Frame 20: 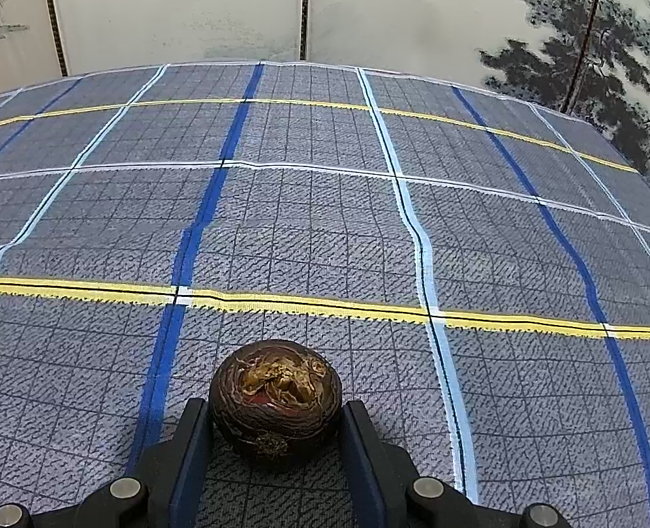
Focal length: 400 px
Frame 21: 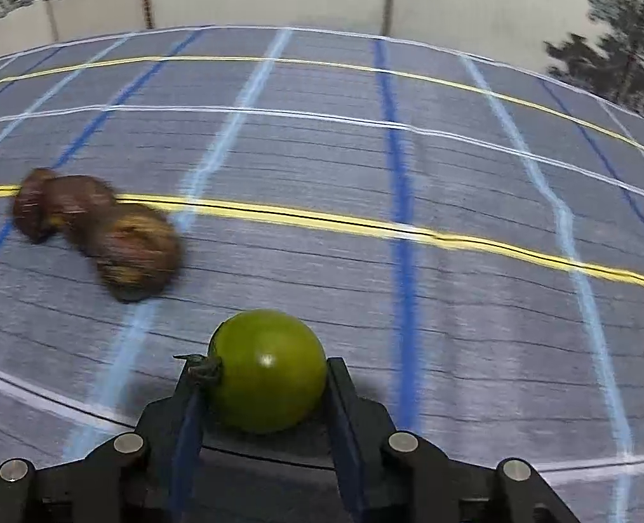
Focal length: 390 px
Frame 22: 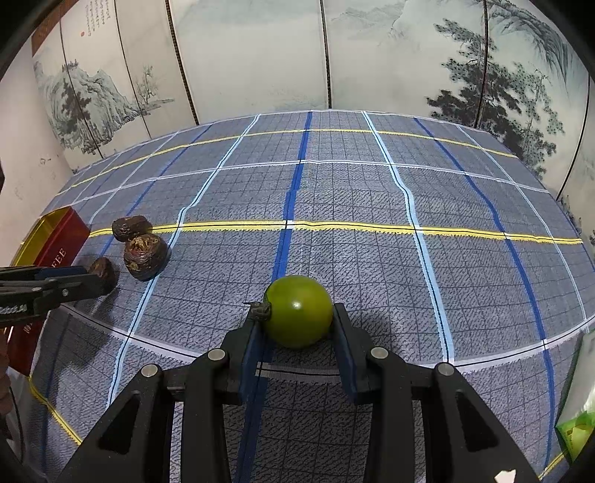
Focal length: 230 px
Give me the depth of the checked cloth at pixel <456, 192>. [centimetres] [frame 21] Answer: 20.8
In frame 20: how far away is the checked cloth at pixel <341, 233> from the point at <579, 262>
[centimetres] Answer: 14.4
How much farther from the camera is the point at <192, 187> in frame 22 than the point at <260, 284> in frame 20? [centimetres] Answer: 7.8
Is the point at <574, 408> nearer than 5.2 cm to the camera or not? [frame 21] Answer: no
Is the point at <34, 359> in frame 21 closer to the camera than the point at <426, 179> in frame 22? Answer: yes
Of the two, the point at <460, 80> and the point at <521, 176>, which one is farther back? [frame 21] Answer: point at <460, 80>
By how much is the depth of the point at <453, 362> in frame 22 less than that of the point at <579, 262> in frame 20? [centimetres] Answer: 10.8
